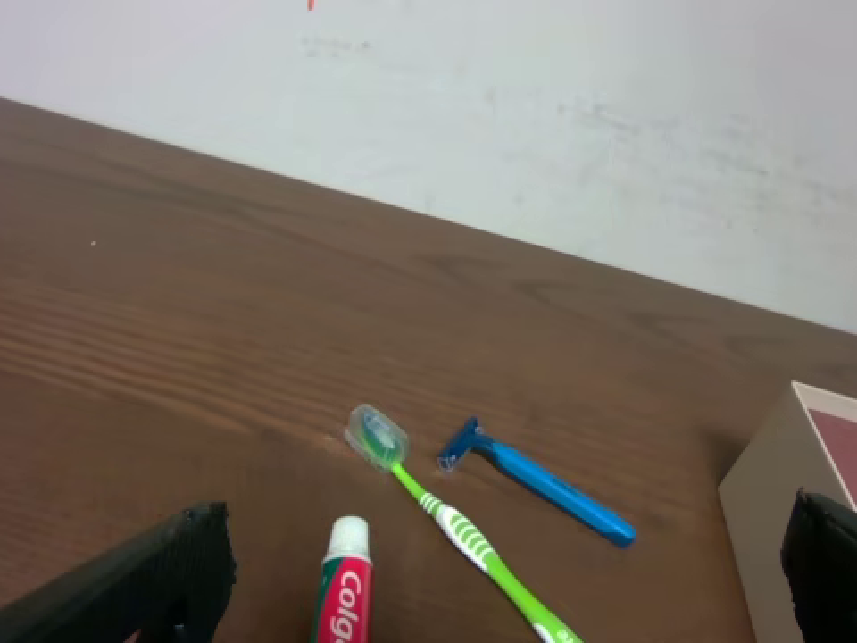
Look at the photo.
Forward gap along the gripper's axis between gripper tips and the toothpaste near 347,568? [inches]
3.9
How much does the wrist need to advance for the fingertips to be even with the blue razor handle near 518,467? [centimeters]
18.7
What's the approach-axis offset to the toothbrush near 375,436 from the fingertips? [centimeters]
18.5
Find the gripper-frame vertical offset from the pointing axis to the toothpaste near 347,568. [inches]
4.9 down
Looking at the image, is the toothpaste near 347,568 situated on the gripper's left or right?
left
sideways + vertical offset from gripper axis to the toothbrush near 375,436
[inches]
2.6 to the left, 4.8 down
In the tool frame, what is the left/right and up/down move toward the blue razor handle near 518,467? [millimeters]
12 to the right, 144 down
